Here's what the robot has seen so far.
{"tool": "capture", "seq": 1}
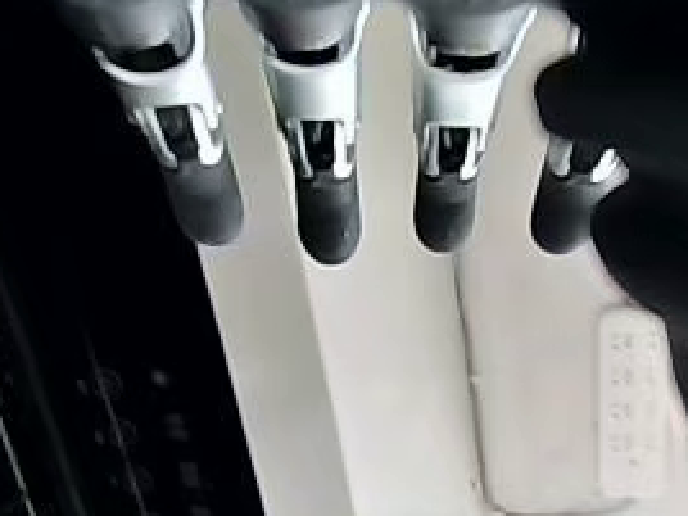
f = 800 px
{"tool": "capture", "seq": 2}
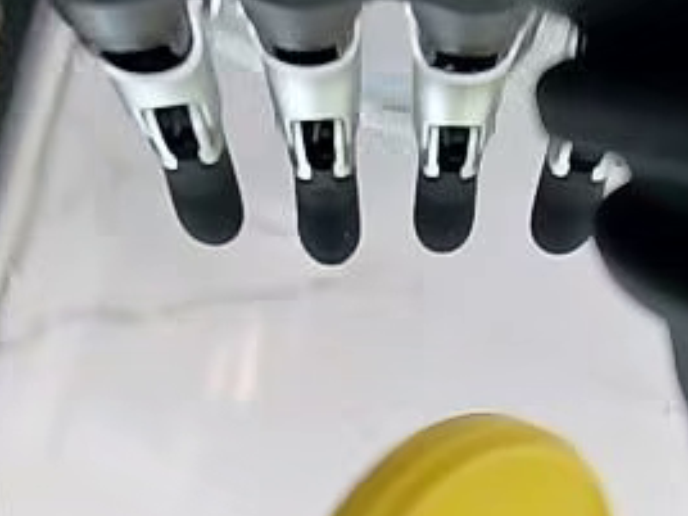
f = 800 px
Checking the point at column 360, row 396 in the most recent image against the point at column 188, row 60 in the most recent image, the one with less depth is the point at column 188, row 60 in the most recent image.
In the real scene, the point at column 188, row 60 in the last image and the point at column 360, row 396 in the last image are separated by 735 millimeters, point to point.
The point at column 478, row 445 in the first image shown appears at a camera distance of 881 millimeters.
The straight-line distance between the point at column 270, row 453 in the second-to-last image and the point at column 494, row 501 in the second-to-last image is 646 millimeters.
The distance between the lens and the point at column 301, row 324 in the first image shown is 302 millimeters.
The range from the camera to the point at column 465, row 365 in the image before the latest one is 860 millimeters.
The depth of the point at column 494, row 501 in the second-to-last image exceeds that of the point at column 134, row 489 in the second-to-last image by 512 millimeters.
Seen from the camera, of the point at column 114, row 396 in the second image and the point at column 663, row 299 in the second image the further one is the point at column 114, row 396 in the second image.
